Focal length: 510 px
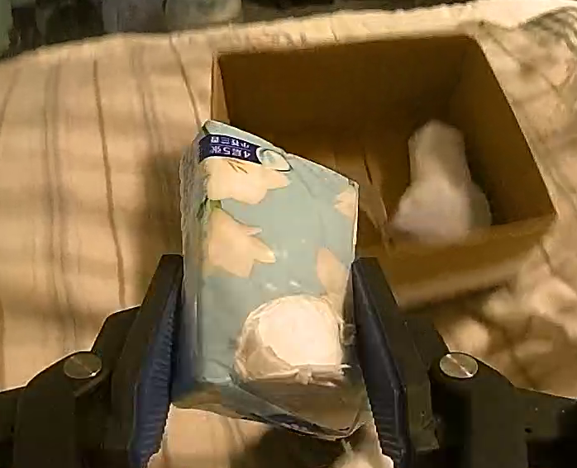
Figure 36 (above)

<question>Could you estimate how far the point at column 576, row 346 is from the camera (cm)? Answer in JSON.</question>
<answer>{"value_cm": 29.9}</answer>
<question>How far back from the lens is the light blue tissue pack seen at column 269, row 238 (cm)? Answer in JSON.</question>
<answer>{"value_cm": 11.0}</answer>
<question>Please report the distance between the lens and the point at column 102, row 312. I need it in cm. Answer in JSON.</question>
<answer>{"value_cm": 31.6}</answer>
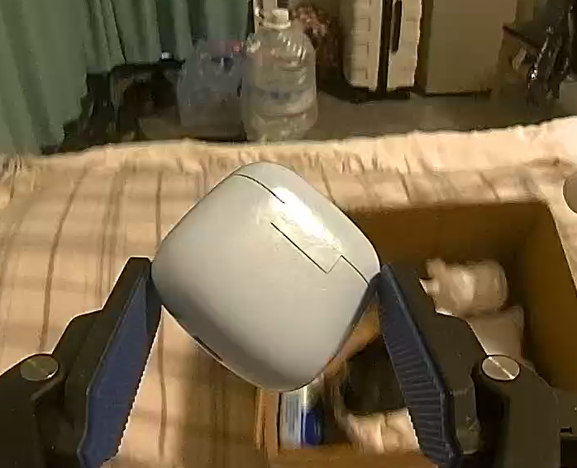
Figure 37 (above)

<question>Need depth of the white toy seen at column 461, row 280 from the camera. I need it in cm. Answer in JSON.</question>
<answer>{"value_cm": 40.9}</answer>
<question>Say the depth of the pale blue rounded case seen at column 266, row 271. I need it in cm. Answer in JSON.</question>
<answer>{"value_cm": 11.0}</answer>
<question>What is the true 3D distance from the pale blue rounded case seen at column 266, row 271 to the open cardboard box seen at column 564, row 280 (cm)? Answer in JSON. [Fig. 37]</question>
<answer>{"value_cm": 31.1}</answer>
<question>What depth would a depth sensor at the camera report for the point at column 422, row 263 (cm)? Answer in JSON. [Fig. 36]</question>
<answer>{"value_cm": 30.3}</answer>
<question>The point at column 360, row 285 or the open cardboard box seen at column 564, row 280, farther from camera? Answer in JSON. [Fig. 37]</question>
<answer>{"value": "open cardboard box seen at column 564, row 280"}</answer>
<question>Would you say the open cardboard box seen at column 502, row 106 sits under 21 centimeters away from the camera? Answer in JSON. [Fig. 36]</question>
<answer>{"value": false}</answer>
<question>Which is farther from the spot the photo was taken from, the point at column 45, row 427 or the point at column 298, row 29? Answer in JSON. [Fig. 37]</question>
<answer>{"value": "point at column 298, row 29"}</answer>
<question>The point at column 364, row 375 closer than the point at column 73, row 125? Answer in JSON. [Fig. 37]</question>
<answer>{"value": true}</answer>
